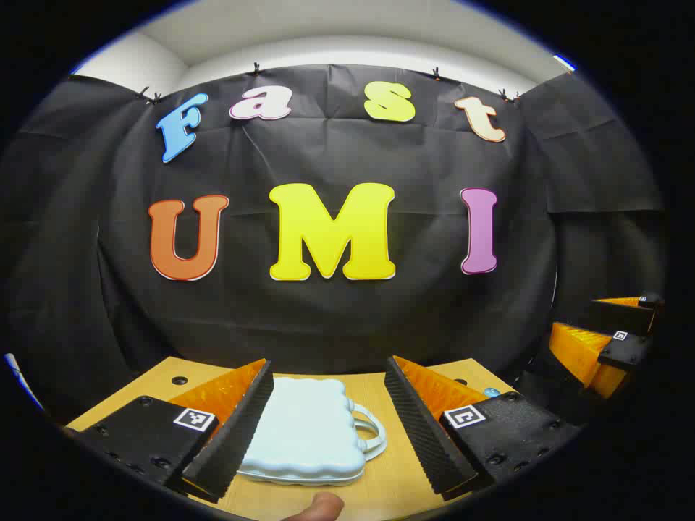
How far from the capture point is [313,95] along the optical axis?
1.847 feet

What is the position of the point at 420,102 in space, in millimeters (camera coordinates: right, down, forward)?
(278, -649, 610)

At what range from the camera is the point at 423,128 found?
609 mm

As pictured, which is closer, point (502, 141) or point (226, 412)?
point (226, 412)

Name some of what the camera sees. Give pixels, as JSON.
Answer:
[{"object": "wooden table", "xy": [392, 485]}, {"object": "small pale-blue suitcase", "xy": [305, 433]}]

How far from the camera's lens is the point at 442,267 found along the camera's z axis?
0.61 m

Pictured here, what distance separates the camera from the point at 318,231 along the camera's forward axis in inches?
22.93

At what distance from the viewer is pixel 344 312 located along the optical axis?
1.940 feet

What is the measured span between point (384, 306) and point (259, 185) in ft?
1.67

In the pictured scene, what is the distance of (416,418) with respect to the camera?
7.4 centimetres

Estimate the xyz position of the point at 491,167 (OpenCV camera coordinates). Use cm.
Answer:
(49.2, -35.4, 60.2)

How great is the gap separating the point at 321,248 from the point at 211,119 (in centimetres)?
65.4

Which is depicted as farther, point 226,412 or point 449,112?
point 449,112

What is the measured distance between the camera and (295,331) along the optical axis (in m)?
0.58

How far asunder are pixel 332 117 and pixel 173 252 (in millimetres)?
674

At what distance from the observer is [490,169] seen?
60.4 centimetres

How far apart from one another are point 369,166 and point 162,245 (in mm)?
682

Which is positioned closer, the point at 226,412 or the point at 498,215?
the point at 226,412
